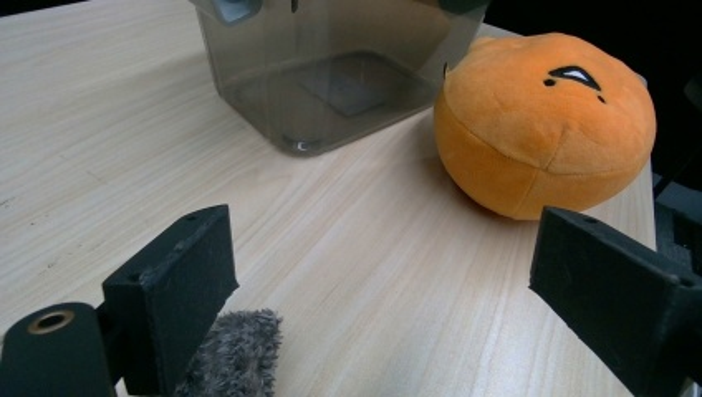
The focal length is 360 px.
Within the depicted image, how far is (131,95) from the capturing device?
29.0 centimetres

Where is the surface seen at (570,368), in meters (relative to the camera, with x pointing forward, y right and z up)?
(0.175, 0.108, -0.083)

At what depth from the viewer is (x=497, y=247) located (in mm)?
225

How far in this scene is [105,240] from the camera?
0.632 ft

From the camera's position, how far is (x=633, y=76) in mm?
204

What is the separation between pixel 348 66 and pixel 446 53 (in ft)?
0.37

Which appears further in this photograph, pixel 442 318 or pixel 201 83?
pixel 201 83

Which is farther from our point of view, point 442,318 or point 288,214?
point 288,214

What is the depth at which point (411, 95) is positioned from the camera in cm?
29.7

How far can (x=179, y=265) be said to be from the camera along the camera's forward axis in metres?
0.07

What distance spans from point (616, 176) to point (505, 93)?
70 millimetres

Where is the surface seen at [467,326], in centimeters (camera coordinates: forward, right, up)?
(18.4, 6.0, -6.6)

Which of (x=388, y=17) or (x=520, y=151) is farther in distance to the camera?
(x=388, y=17)

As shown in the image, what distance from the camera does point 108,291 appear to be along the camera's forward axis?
62mm

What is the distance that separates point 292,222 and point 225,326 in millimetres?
87

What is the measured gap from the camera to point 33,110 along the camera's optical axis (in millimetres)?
263

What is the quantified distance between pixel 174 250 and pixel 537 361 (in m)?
0.18

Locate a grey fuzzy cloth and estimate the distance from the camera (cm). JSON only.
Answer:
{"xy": [235, 354], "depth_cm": 12.8}
